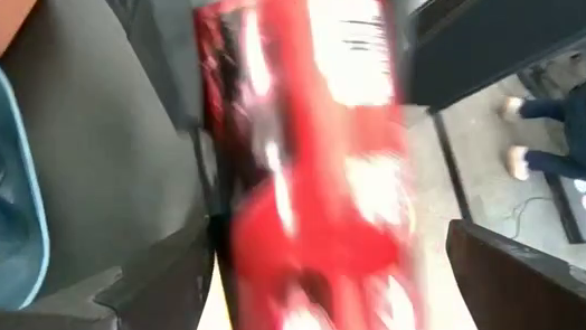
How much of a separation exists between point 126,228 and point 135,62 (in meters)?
0.174

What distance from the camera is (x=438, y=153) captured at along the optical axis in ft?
5.769

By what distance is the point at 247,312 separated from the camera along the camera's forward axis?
3.63 inches

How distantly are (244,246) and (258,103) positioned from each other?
0.036 m

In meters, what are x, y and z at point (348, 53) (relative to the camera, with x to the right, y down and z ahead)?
(0.014, -0.028, 0.090)

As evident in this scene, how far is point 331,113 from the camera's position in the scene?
0.088m

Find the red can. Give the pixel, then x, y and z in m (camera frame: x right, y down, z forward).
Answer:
(303,139), at (0.003, -0.006, 0.087)

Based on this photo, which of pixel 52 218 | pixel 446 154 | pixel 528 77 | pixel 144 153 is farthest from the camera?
pixel 528 77

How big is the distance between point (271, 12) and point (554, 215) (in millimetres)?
2592

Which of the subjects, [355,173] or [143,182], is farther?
[143,182]

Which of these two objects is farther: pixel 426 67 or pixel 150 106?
pixel 426 67

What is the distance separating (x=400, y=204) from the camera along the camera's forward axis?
0.090 meters

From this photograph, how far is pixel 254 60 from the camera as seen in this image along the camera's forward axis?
8.7 cm

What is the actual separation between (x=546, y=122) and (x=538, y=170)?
1.826 feet

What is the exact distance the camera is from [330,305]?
8.5 cm

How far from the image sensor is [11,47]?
1.085 feet

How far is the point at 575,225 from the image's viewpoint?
198.3cm

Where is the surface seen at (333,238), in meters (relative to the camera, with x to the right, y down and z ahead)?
(0.010, 0.018, 0.086)
